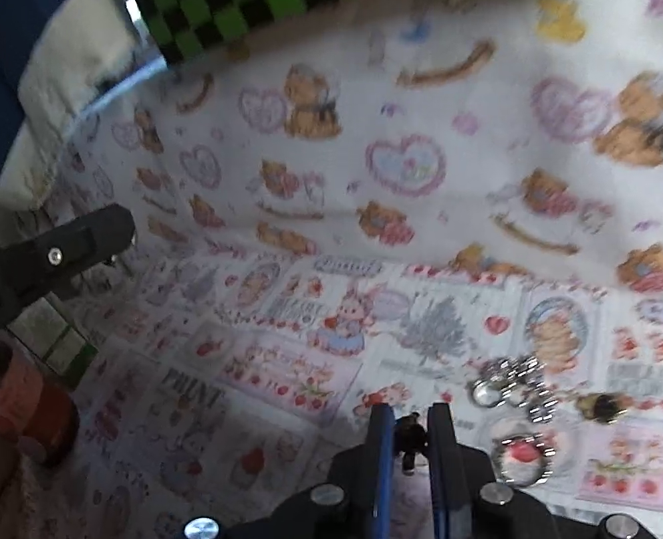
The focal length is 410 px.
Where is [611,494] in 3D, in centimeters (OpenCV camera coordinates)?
(9.2, 7.6, 9.8)

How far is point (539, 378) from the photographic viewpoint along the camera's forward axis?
0.143m

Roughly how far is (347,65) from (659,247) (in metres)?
0.147

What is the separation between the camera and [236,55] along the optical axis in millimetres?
165

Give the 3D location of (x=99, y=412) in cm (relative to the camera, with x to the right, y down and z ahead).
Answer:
(-16.0, 8.8, 23.1)

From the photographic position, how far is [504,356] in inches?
6.16

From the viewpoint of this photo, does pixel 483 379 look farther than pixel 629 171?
Yes

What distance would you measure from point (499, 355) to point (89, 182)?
1.148 ft

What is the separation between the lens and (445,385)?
0.158 meters

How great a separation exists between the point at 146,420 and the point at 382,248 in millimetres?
164

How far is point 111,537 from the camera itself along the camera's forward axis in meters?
0.158

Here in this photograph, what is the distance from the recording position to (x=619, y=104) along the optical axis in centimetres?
10.3

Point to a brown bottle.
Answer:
(25, 399)

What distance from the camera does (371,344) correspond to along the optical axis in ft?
0.613

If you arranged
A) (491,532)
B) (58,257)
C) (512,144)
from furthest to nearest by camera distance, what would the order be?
(512,144)
(58,257)
(491,532)

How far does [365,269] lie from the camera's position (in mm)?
222

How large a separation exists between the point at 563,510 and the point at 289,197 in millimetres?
195

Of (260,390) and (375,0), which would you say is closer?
(375,0)
